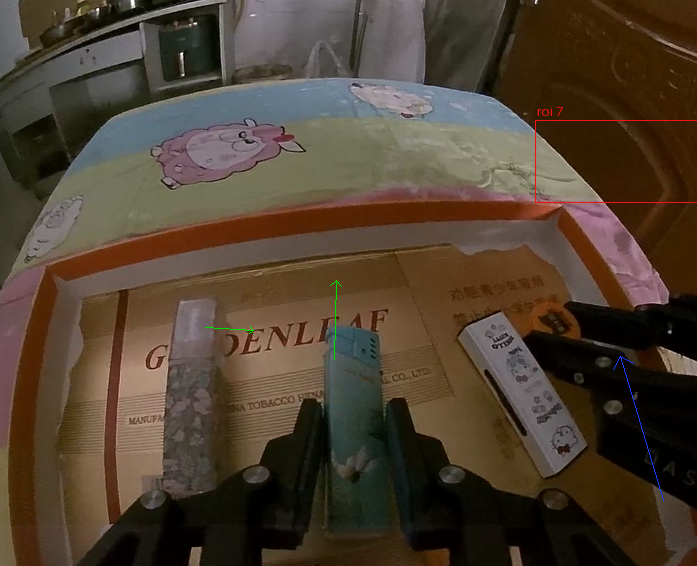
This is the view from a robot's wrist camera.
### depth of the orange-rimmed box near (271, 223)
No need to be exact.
0.16 metres

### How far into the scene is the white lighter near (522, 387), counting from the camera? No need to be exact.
0.12 metres

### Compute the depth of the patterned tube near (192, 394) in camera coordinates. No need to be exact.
0.11 metres

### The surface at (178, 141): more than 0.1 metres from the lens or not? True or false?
true

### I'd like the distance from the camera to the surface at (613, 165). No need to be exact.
0.49 metres

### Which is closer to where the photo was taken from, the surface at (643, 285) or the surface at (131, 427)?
the surface at (131, 427)

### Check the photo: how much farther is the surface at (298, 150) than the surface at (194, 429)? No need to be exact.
0.16 metres

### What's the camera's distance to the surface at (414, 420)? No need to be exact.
0.13 metres

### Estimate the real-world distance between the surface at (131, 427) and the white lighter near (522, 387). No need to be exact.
0.17 metres

